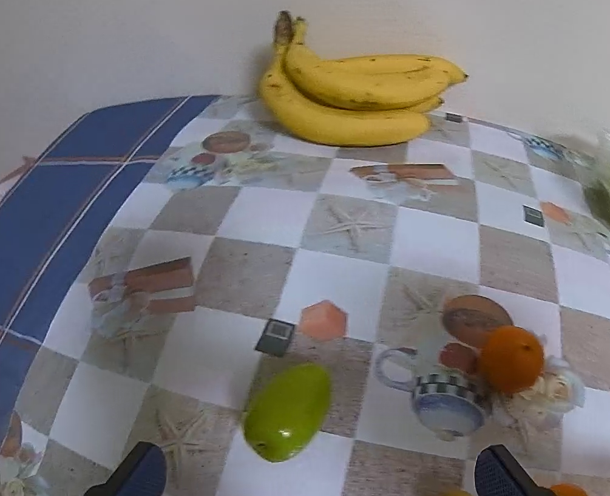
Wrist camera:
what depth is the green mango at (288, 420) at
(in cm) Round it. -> Depth: 16 cm.
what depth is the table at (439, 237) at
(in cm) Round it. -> Depth: 27 cm.
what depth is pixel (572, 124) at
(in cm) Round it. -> Depth: 35 cm.
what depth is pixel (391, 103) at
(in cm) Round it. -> Depth: 33 cm.
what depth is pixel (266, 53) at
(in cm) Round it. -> Depth: 42 cm.
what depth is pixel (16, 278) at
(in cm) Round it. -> Depth: 29 cm.
